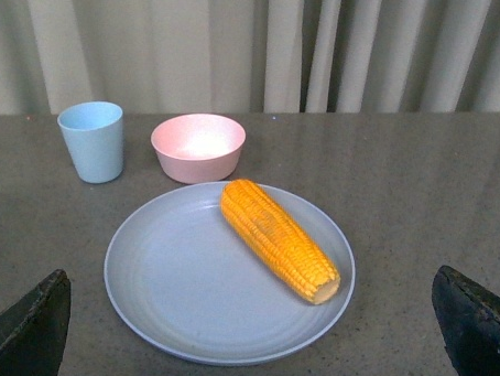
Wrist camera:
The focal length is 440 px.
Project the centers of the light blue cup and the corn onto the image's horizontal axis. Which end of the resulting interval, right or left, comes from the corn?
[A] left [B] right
[B]
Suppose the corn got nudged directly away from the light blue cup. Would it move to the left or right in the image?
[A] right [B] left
[A]
